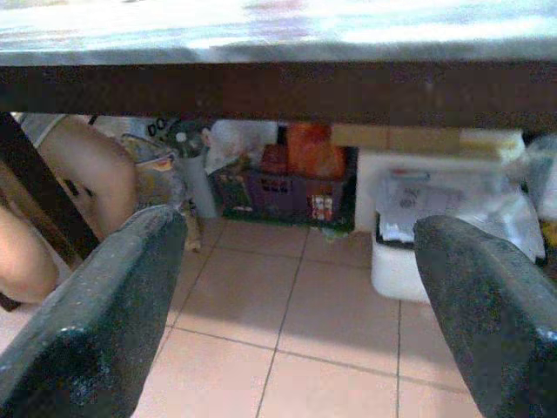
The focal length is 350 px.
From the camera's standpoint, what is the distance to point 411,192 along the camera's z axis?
31.73 inches

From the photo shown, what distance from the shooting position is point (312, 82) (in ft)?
1.056

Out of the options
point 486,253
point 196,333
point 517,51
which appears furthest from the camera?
point 196,333

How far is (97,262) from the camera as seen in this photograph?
67 millimetres

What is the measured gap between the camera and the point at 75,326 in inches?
2.16

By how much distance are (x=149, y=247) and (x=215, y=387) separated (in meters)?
0.840

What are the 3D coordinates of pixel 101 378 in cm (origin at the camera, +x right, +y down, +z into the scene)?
(-3.0, 2.9, 5.9)

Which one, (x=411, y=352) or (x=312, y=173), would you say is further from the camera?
(x=312, y=173)

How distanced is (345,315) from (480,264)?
865 millimetres

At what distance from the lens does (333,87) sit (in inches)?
12.71

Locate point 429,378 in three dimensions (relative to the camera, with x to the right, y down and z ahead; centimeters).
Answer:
(32.5, 37.5, 76.0)

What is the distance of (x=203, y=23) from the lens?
35.6 cm

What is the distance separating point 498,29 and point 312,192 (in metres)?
0.796

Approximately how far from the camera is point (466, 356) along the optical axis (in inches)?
3.04

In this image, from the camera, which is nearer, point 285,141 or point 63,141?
point 63,141

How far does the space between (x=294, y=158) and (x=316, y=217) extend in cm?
21.3

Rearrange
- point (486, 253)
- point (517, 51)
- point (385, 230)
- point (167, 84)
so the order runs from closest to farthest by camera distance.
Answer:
1. point (486, 253)
2. point (517, 51)
3. point (167, 84)
4. point (385, 230)

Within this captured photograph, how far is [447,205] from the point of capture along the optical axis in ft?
2.498

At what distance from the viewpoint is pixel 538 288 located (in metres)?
0.062

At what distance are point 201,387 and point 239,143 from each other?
657 millimetres

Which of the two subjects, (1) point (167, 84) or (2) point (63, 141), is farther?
(2) point (63, 141)

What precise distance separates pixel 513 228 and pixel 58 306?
2.693 ft

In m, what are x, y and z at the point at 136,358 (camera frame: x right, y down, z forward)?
(-0.028, 0.030, 0.069)
